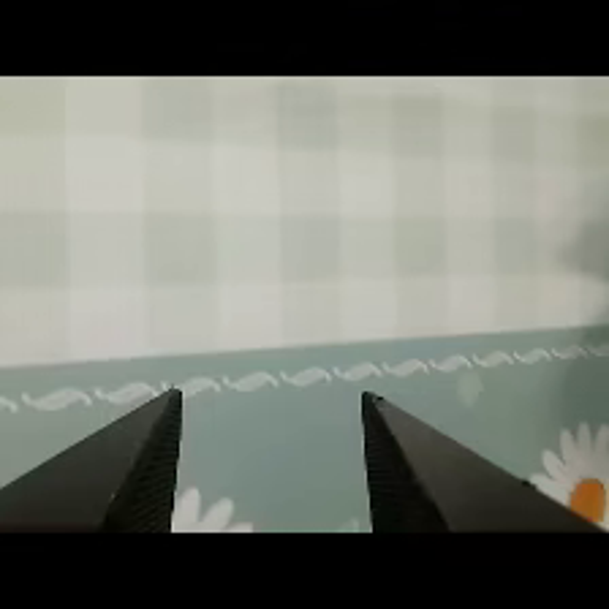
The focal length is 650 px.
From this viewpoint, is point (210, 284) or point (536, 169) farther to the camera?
point (536, 169)

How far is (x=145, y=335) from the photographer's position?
34.3 centimetres

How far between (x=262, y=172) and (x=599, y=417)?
303 mm

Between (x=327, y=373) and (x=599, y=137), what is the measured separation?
27.9 cm

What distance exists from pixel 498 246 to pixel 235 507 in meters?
0.243

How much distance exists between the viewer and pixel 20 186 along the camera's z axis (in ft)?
1.051

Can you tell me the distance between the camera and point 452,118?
0.426 metres

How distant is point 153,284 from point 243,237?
57mm

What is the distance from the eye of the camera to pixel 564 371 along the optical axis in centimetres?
46.0

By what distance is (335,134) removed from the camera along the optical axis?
0.392 m

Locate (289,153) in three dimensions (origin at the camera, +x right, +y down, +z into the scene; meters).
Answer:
(0.003, -0.094, 0.379)

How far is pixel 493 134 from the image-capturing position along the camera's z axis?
439mm

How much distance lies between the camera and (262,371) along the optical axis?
37.0cm

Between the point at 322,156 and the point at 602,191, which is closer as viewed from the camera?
the point at 322,156

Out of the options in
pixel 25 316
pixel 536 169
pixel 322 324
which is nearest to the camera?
pixel 25 316

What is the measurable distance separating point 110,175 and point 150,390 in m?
0.114

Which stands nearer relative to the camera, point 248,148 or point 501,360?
point 248,148

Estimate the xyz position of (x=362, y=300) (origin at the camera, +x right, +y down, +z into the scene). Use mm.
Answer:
(48, -9, 397)

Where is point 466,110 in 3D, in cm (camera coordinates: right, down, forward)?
(12.1, -13.5, 43.1)

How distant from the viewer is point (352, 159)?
1.298 feet

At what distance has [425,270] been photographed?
415mm

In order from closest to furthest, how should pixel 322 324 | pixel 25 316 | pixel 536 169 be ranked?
pixel 25 316, pixel 322 324, pixel 536 169

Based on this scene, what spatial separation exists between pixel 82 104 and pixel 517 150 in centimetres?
28.7
